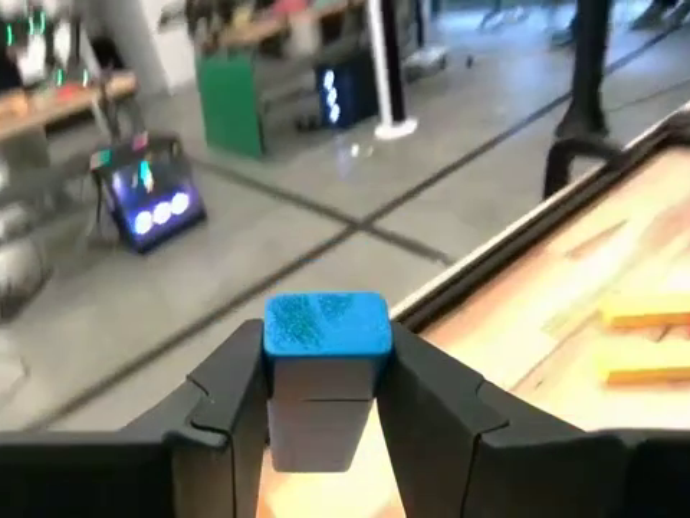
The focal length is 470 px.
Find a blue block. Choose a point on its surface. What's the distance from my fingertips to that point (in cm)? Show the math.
Where the fingertips would meet: pixel (323, 344), depth ≈ 11.0 cm
Blue block: pixel (319, 324), depth ≈ 9.5 cm
Ahead = object depth − fingertip depth = 9.5 − 11.0 = -1.5 cm
Right of the fingertips ≈ -0.2 cm
Down from the fingertips ≈ -0.7 cm
Straight-line distance = √(ahead² + right² + down²) = √((-1.5)² + (-0.2)² + (-0.7)²) = 1.7 cm
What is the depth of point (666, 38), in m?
3.458
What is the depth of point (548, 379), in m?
0.369
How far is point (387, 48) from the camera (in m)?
2.946
